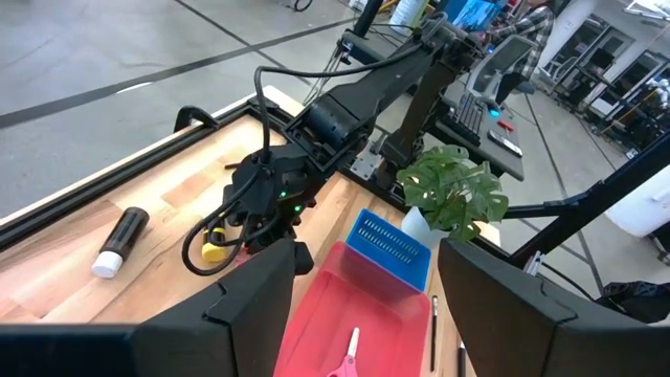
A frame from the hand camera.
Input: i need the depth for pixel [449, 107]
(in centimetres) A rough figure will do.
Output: 116 centimetres
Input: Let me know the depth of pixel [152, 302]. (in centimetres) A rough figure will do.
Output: 43 centimetres
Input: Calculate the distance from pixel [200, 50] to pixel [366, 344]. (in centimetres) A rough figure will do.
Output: 286 centimetres
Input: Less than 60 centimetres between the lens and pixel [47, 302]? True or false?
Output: true
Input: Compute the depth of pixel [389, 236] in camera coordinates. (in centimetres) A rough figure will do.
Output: 65 centimetres
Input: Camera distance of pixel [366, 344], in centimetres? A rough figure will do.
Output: 52 centimetres
